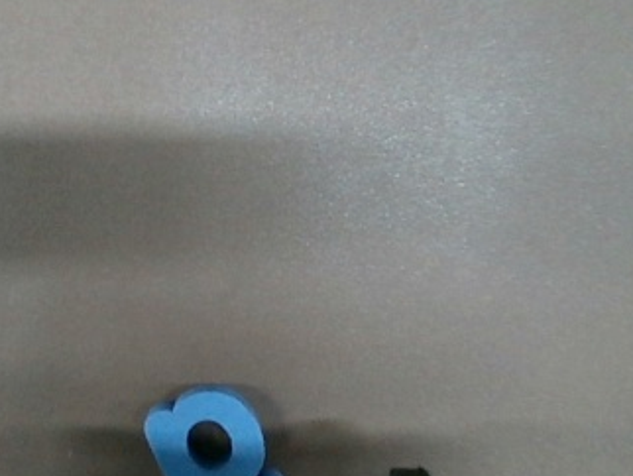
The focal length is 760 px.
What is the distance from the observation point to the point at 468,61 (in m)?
0.173

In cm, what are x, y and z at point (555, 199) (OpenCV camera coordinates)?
(5.3, -0.9, 17.8)

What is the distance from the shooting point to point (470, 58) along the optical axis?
0.173 m

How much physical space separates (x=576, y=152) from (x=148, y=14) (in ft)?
0.328

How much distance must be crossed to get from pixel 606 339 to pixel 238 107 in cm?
9.8

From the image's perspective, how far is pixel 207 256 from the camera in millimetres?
168

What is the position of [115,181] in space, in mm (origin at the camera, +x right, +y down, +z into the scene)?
(-45, -12, 164)

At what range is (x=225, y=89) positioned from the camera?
0.166m

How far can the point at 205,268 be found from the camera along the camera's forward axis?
0.553 ft

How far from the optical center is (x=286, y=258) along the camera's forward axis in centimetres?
17.1

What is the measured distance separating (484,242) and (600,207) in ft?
0.089

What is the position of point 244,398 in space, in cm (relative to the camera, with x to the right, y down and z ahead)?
(-1.6, 3.6, 17.2)

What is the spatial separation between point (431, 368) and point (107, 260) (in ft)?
0.252

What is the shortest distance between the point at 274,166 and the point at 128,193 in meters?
0.033

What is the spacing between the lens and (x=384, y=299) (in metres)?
0.174

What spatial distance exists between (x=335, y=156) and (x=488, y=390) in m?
0.063

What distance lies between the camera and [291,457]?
175 mm

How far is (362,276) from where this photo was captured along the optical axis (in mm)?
173
